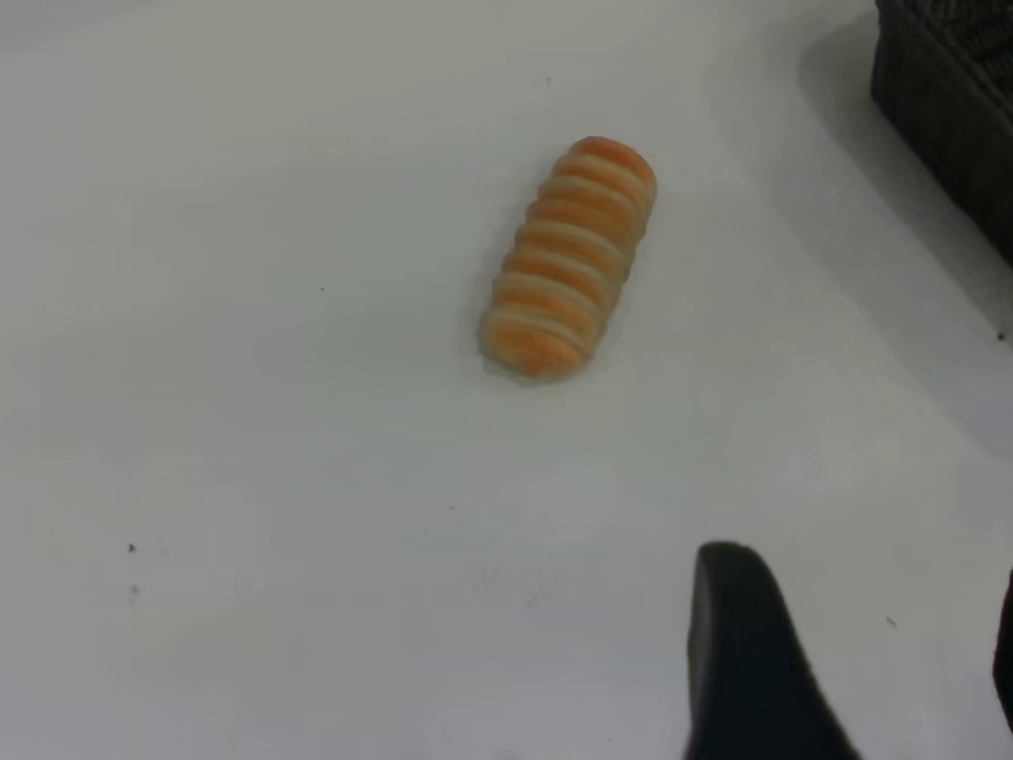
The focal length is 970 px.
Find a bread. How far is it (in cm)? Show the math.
Location: (569, 262)
Endpoints: (522, 375), (616, 141)
Apparent span = sqrt((616 - 522)^2 + (375 - 141)^2) = 252 px
True span ≈ 14.1 cm
Depth = focal length * true span / apparent span = 970 * 14.1 / 252 = 54.3 cm
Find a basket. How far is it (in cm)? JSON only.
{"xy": [950, 95], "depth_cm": 53.1}
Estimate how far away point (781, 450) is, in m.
0.513
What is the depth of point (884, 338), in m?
0.546
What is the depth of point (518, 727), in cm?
44.7
